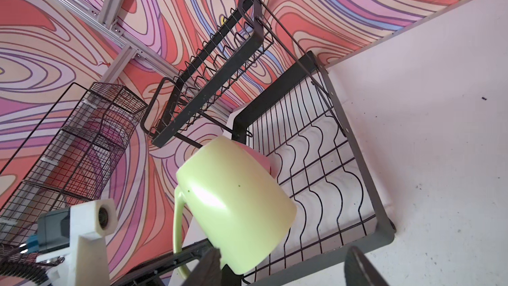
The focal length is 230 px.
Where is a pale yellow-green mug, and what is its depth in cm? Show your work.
Location: (243, 209)
Endpoints: (178, 169), (266, 257)
Size in the image = sqrt((266 - 178)^2 + (257 - 169)^2) = 124 px
Actual size: about 10.7 cm
Distance from the camera = focal length * actual size / size in the image = 230 * 10.7 / 124 = 19.8 cm
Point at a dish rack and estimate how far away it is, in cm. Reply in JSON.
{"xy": [292, 125], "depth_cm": 52.6}
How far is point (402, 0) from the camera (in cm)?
44.5
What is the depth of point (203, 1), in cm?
56.5
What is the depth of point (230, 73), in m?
0.316
